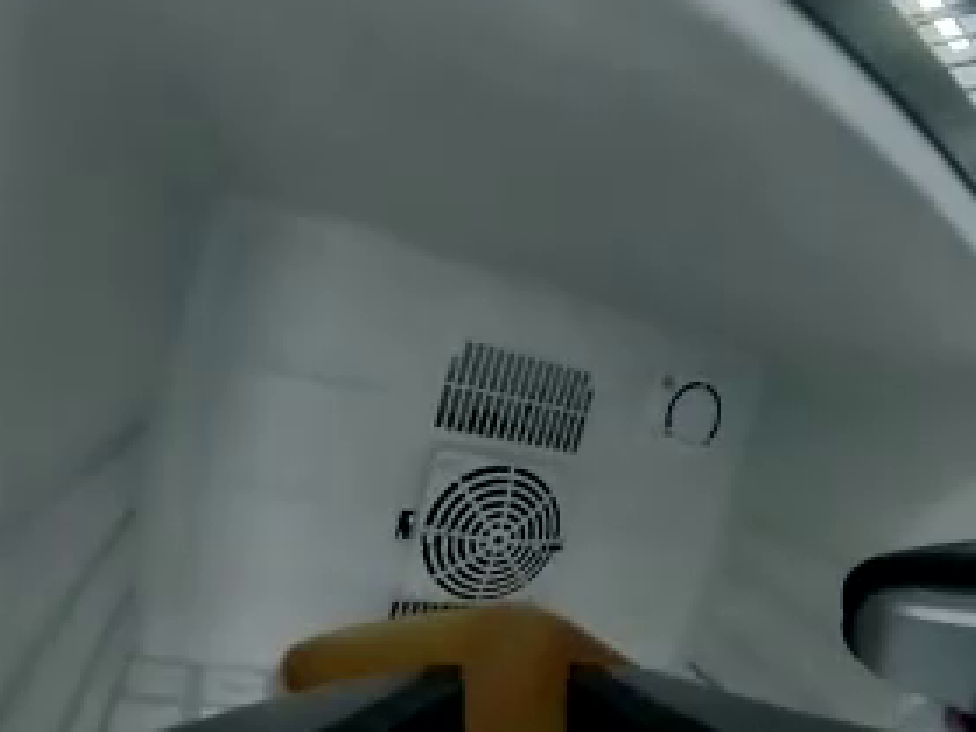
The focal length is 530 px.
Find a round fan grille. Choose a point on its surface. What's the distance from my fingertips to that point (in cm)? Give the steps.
Where the fingertips would meet: at (545, 649), depth ≈ 11.0 cm
Round fan grille: at (494, 527), depth ≈ 27.6 cm
Ahead = object depth − fingertip depth = 27.6 − 11.0 = 16.6 cm
Right of the fingertips ≈ -1.5 cm
Down from the fingertips ≈ 1.1 cm
Straight-line distance = √(ahead² + right² + down²) = √(16.6² + (-1.5)² + 1.1²) = 16.7 cm
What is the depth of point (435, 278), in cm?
25.1
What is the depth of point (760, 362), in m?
0.336
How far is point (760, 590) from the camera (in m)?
0.312
